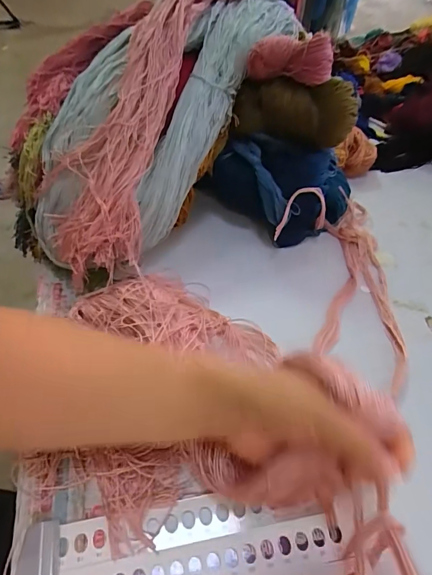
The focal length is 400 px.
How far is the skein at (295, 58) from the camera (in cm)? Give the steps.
Opposite edges: (247, 58), (332, 58)
Physical span ~ 9.6 cm
Apparent span = 332 - 247 = 85 px
Distance = focal length * physical span / apparent span = 400 * 9.6 / 85 = 45.2 cm
